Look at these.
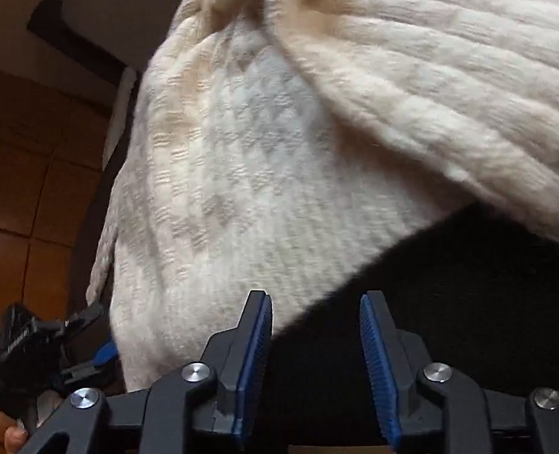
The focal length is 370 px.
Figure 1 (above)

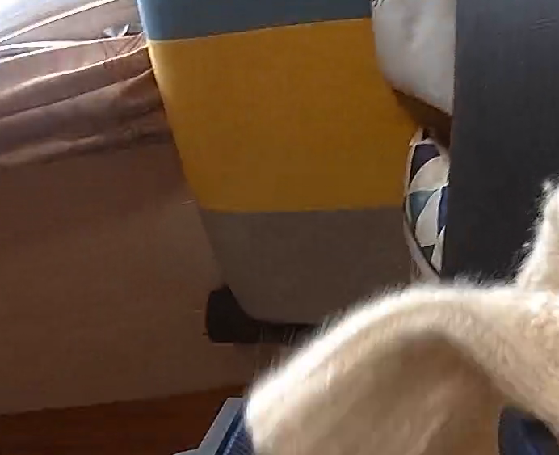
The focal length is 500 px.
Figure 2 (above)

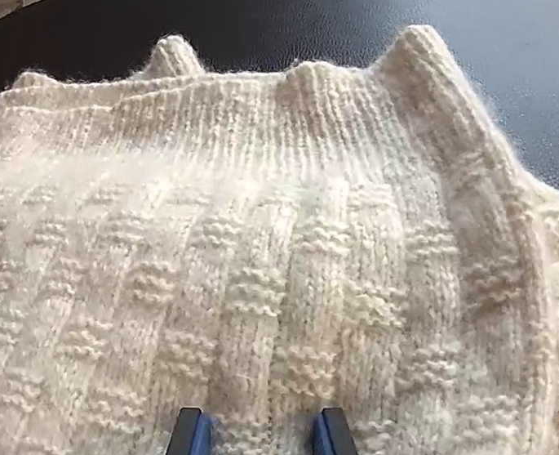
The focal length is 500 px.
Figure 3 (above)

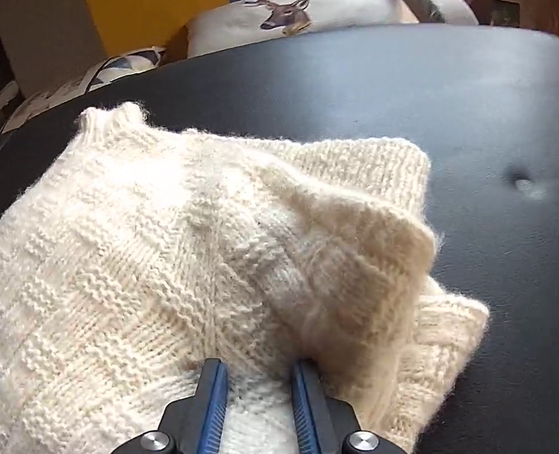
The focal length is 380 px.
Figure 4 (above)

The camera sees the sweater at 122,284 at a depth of 136 mm.
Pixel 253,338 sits 120 mm from the camera.
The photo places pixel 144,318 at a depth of 129 mm.
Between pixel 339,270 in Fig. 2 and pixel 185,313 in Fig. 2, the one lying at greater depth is pixel 185,313 in Fig. 2.
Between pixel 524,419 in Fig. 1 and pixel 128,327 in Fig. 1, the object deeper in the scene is pixel 128,327 in Fig. 1.
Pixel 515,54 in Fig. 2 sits 173 mm from the camera.
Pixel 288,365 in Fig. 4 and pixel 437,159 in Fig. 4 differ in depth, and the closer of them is pixel 288,365 in Fig. 4.
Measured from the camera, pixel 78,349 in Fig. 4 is 120 mm away.
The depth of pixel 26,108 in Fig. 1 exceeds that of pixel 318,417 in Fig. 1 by 1188 mm.
